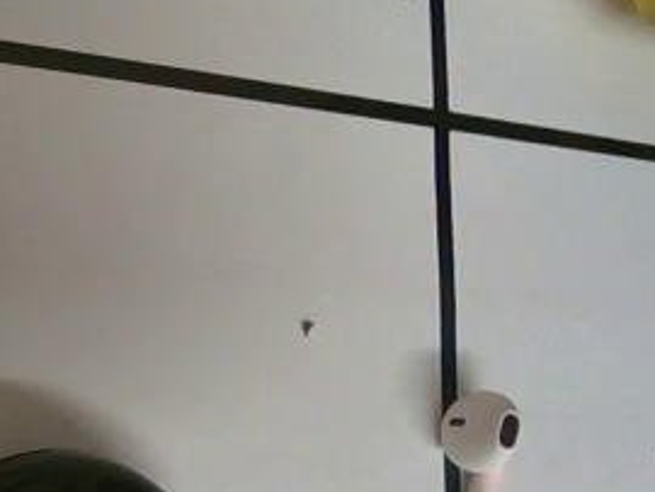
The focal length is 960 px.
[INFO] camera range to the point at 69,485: 13.5 cm
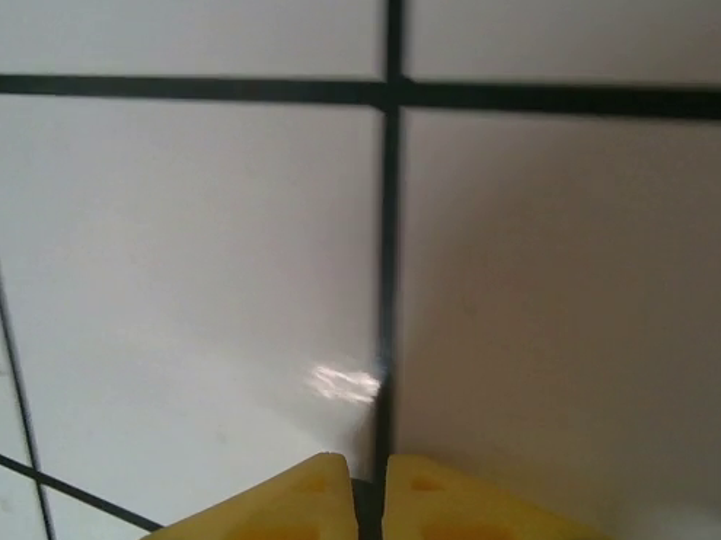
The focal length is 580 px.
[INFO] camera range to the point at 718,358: 7.2 cm
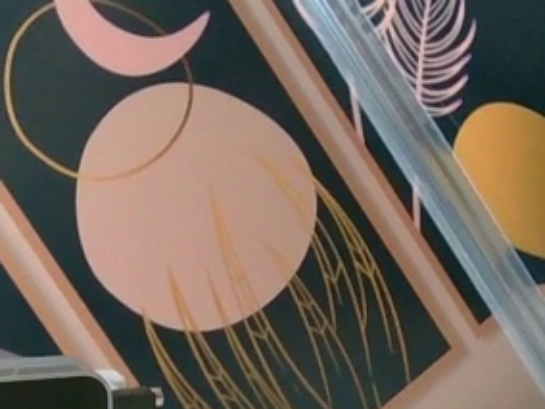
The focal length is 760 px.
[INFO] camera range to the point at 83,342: 69.7 cm
